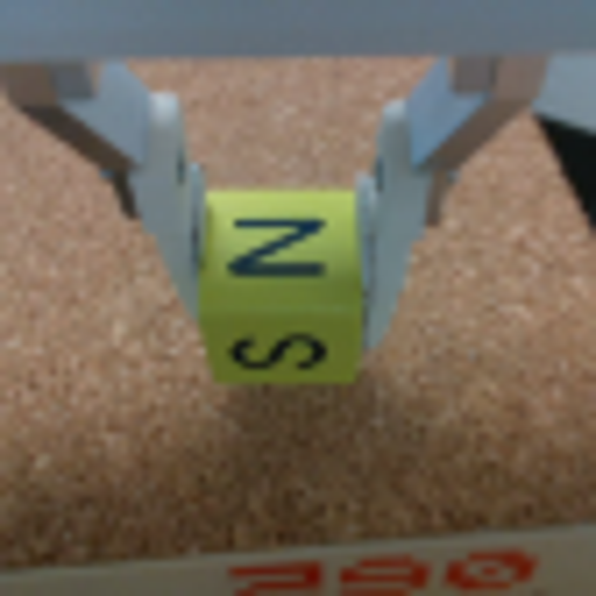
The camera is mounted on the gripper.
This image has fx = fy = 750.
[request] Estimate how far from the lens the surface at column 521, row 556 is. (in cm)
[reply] 19.2 cm.
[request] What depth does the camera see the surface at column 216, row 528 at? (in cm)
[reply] 18.6 cm.
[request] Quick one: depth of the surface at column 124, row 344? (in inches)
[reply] 9.0 in.
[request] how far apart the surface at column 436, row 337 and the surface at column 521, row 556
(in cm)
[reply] 6.5 cm.
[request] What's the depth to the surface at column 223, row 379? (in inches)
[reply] 8.3 in.
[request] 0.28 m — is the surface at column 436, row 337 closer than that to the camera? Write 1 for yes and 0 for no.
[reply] 1
